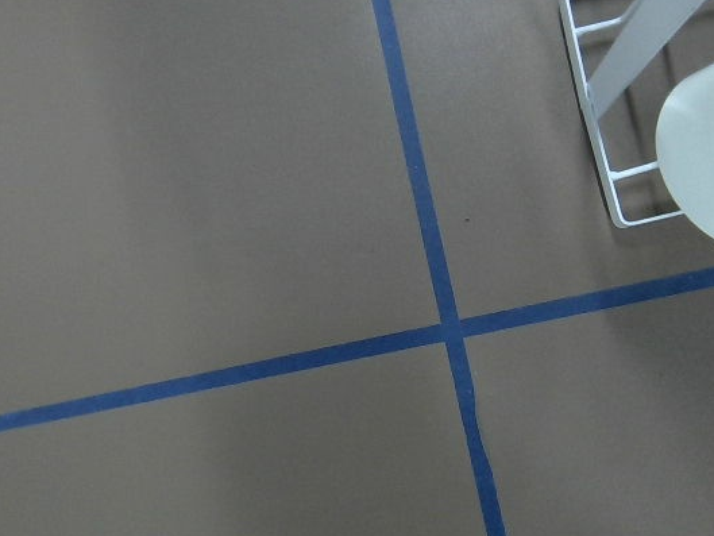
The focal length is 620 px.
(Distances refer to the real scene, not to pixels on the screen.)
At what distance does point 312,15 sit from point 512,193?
5.97 inches

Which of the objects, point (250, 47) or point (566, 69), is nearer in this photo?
point (566, 69)

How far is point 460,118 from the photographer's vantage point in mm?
340

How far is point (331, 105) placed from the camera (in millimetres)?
350

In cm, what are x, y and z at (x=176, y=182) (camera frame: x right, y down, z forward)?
(-10.5, -5.0, 36.1)

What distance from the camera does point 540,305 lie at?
0.33 meters

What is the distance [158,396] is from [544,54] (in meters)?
0.29

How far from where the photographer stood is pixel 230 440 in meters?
0.35

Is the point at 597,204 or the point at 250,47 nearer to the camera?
the point at 597,204

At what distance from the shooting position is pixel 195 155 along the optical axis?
0.36 metres

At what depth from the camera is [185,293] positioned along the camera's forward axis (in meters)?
0.36

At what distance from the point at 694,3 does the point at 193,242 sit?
0.872ft

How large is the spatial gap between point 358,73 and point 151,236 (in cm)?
15.2

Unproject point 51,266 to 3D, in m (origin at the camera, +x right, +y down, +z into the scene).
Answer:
(-0.183, -0.001, 0.369)

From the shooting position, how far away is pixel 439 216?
340 millimetres

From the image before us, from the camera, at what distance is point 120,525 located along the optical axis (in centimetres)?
35.7

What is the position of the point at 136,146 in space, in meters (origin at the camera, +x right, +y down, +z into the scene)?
(-0.130, -0.072, 0.365)

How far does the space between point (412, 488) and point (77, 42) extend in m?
0.33

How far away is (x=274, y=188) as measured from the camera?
1.158 ft

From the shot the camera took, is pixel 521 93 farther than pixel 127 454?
No

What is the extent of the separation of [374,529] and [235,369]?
0.378ft
